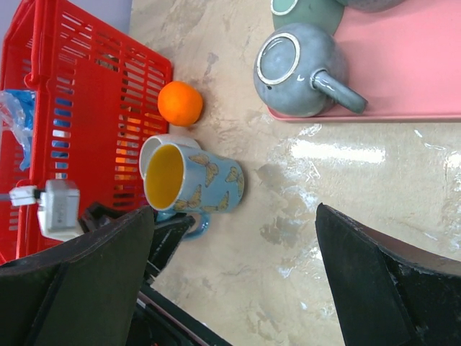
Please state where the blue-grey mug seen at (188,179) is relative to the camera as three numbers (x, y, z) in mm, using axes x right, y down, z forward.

[-56, 3, 331]

